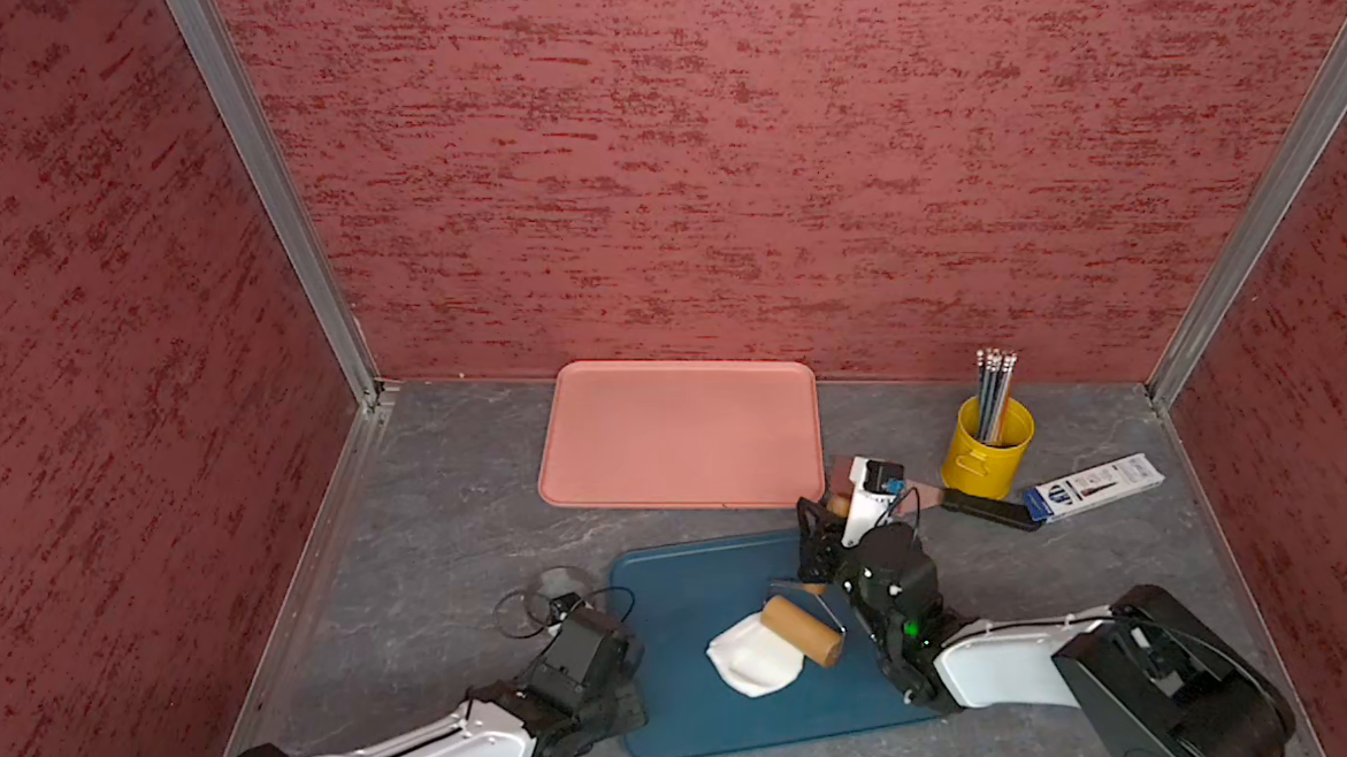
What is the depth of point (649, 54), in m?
0.889
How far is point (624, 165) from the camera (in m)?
0.991
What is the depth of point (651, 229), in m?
1.063
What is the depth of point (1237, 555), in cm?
110.4
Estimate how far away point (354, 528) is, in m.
1.087
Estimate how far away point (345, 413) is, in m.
1.249
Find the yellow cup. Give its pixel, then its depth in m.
(976, 468), 1.042 m
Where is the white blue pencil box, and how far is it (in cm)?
(1064, 496), 109.6 cm
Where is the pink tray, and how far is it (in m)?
(617, 433), 1.179 m
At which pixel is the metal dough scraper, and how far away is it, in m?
(1019, 512), 1.079 m
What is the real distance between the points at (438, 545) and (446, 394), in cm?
26.6
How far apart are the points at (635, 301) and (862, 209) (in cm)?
33.3
